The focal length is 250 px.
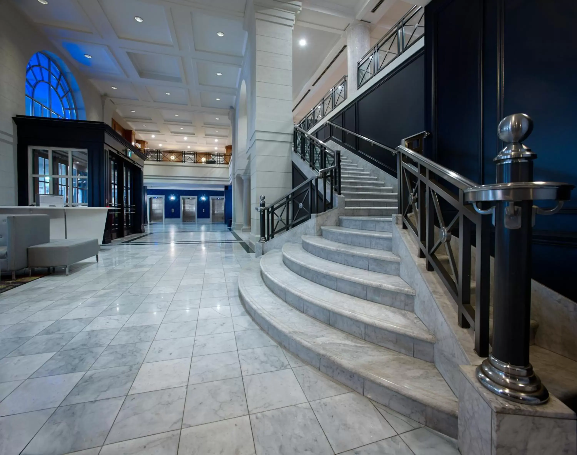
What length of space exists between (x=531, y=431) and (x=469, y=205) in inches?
39.6

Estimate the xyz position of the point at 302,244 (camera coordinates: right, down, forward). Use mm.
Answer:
(217, 259, 3943)

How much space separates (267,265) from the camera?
3559 mm

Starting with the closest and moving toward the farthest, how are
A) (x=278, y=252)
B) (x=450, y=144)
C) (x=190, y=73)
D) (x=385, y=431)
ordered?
(x=385, y=431), (x=450, y=144), (x=278, y=252), (x=190, y=73)

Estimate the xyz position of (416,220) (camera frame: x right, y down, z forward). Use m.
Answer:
(1.20, -0.07, 2.39)

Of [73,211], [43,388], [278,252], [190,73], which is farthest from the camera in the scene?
[190,73]

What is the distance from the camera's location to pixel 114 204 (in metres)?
9.08

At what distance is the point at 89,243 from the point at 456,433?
5949 mm

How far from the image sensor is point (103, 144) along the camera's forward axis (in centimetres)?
764

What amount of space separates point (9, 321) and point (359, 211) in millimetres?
4431

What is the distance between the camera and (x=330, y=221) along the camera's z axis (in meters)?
4.11

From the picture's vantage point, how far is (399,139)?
5238 millimetres

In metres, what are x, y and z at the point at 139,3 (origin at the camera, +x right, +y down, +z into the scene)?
(-3.89, -5.86, 6.64)

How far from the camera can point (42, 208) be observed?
5938 millimetres

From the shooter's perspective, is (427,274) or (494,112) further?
(494,112)

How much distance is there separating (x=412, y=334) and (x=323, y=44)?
10781mm

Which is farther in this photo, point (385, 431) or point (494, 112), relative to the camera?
point (494, 112)

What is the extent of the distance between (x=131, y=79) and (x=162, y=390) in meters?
12.2

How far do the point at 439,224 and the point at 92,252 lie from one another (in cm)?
591

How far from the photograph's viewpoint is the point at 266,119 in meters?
6.66

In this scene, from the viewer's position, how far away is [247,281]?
135 inches

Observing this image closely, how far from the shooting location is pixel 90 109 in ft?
33.3

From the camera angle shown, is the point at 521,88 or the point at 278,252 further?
the point at 278,252
